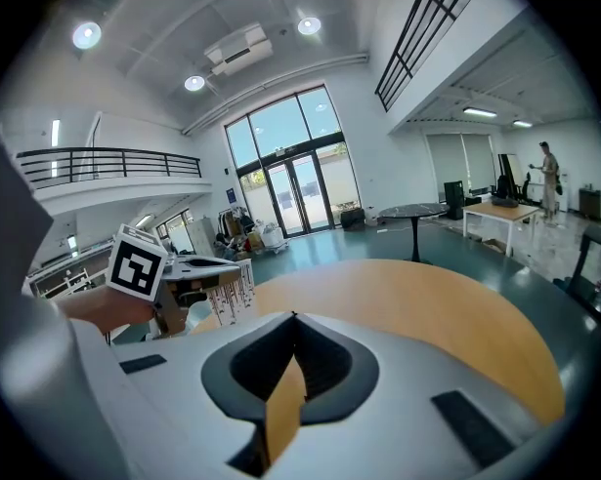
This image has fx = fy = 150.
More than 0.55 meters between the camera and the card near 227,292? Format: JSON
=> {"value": false}
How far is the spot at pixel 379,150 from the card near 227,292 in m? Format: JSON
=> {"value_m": 4.23}
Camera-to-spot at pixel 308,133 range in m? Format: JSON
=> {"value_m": 3.45}
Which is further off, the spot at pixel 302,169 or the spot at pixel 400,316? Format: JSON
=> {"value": "spot at pixel 302,169"}
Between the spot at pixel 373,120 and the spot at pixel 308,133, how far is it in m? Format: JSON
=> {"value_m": 1.71}
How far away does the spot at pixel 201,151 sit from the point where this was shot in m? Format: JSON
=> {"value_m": 3.79}
